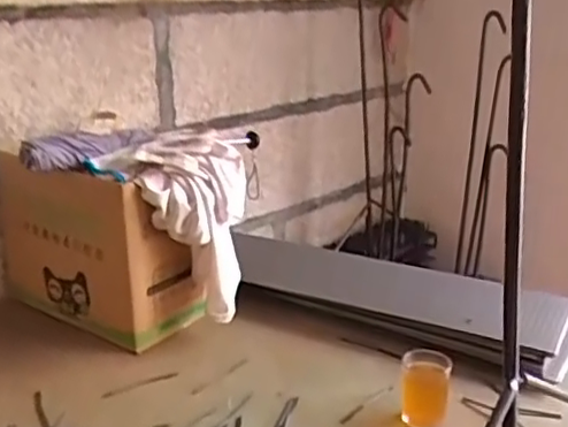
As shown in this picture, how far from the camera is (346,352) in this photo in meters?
1.008

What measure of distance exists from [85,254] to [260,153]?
87.1cm

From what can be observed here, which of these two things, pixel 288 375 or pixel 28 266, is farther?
pixel 28 266

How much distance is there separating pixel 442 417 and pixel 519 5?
21.77 inches

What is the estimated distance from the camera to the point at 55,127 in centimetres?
119.7

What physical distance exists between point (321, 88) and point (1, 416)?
1651 millimetres

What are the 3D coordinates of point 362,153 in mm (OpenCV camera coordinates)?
(218, -165, 1957)

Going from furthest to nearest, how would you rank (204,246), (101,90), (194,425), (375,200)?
(375,200) → (101,90) → (204,246) → (194,425)

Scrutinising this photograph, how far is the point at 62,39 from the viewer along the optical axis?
3.848 ft

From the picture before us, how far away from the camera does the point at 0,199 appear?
3.592 ft

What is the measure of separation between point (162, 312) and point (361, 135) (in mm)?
1002

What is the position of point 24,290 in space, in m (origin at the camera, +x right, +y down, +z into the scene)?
(-0.404, 0.120, 1.116)

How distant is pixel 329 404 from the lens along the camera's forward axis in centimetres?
86.9

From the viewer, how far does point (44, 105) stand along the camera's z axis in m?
1.164

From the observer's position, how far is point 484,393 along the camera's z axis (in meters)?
0.898

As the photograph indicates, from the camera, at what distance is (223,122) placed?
1514mm

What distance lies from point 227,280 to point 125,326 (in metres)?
0.152

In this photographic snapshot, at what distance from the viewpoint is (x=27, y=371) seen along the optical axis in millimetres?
916

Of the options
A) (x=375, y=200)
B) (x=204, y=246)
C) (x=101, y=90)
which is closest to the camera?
(x=204, y=246)

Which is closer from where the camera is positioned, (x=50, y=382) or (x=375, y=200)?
(x=50, y=382)

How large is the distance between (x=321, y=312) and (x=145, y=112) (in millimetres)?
561

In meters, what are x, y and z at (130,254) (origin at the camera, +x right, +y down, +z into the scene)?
(-0.203, 0.055, 0.944)

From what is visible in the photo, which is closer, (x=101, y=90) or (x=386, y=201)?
(x=101, y=90)
